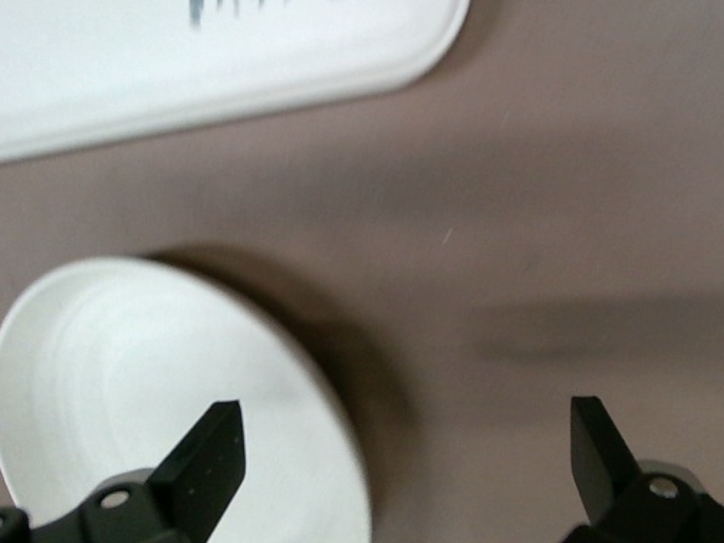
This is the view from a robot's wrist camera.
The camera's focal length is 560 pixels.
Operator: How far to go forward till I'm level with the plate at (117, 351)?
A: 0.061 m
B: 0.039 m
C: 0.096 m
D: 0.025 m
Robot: C: 0.096 m
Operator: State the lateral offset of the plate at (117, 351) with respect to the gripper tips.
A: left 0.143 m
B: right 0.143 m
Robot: A: left 0.143 m
